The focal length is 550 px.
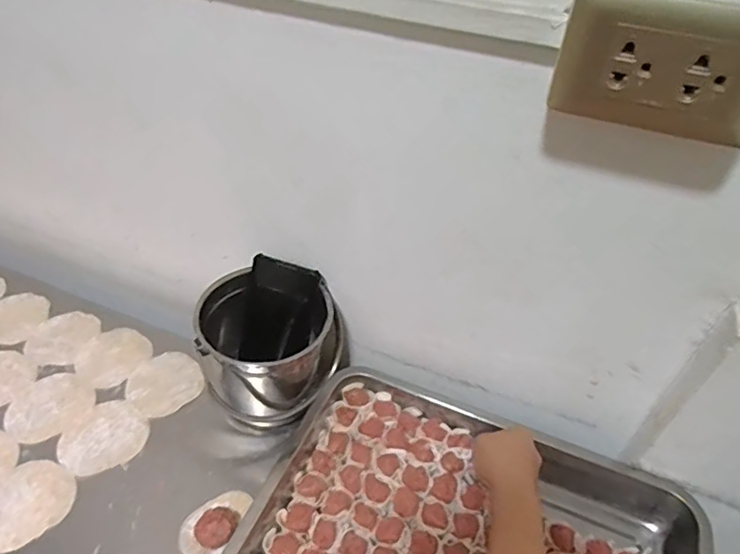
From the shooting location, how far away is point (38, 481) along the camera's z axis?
0.546 metres

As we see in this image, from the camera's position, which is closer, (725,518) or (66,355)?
(725,518)

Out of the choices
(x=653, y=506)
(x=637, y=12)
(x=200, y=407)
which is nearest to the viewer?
(x=637, y=12)

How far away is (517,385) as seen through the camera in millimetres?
581

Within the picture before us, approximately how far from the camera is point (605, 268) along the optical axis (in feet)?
1.485

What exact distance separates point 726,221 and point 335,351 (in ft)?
1.261

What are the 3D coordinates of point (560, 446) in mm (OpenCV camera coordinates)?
(193, 173, 560)

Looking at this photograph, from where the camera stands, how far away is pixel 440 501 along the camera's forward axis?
526mm

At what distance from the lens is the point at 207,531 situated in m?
0.506

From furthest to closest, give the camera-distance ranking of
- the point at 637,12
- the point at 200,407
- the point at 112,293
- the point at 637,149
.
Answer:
the point at 112,293 > the point at 200,407 > the point at 637,149 > the point at 637,12

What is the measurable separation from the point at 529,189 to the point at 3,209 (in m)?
0.724

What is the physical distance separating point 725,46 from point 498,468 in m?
0.332

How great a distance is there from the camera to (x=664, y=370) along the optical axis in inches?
19.48

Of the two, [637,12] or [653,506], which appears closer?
[637,12]

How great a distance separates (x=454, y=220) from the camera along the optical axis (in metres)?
0.477

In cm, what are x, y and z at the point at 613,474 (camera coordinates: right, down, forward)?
(24.2, 19.6, 54.8)

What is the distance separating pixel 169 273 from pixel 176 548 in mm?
319

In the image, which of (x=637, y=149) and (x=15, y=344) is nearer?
(x=637, y=149)

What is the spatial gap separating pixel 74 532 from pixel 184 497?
3.88 inches

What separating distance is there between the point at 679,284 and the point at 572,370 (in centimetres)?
14.1

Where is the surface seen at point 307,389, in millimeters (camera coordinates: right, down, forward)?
(-67, 121, 594)

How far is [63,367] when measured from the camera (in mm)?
648

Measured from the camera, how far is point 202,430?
1.967 feet
